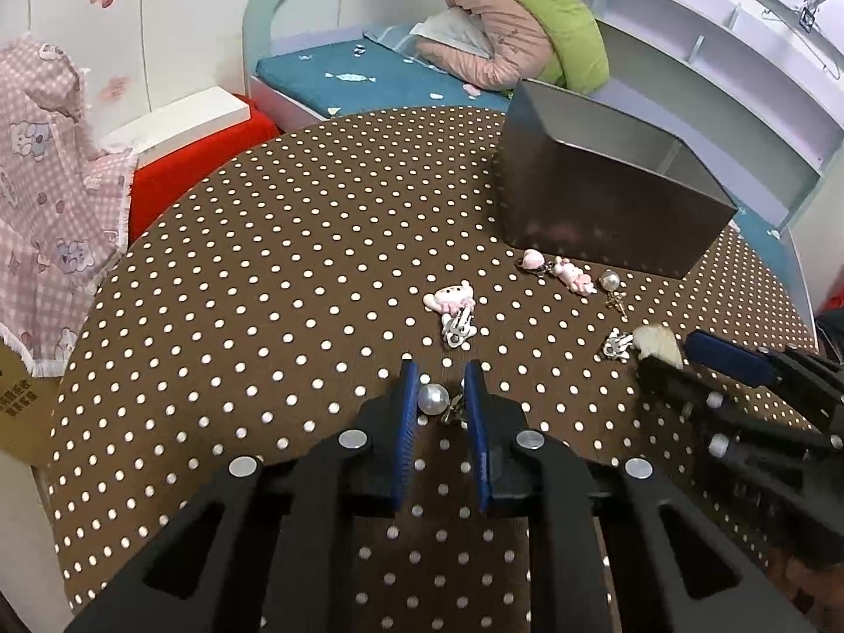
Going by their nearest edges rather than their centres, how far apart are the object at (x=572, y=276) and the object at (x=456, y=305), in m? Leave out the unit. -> 0.031
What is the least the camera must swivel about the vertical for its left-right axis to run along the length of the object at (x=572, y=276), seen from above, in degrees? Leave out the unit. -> 20
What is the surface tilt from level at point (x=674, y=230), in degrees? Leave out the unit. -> 89
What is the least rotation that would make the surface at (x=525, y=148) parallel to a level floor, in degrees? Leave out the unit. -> 88
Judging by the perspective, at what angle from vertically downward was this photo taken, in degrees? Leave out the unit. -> 35
